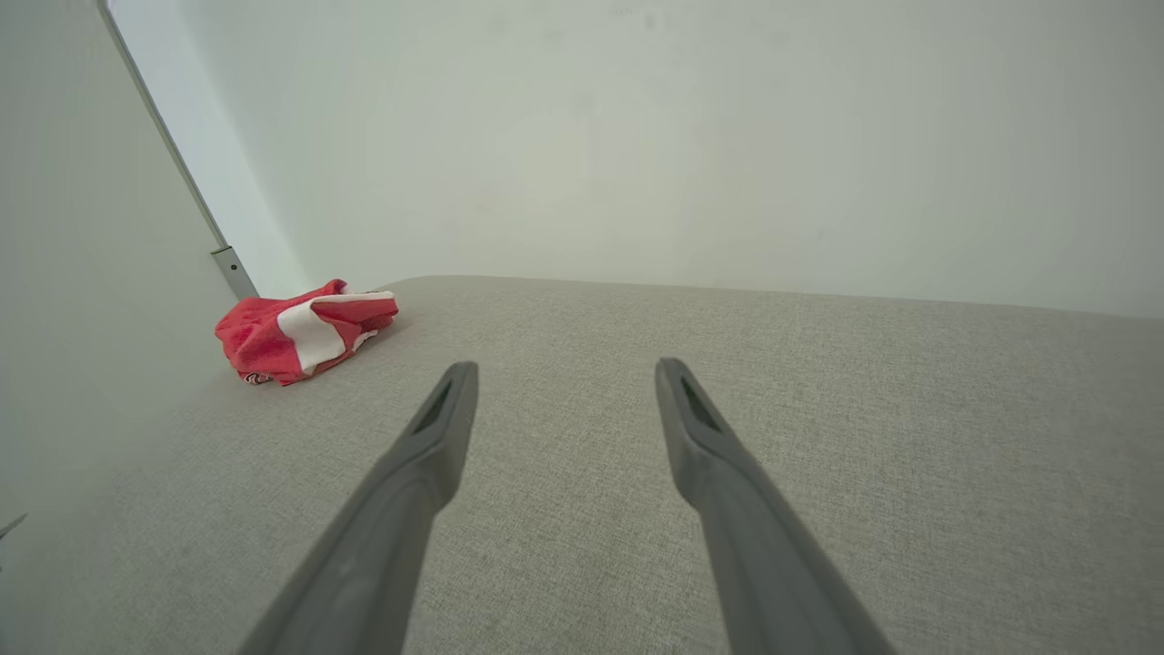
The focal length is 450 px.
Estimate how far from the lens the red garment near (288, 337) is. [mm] 366
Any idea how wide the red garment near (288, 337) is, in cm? 6.7
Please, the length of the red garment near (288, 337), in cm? 15.9
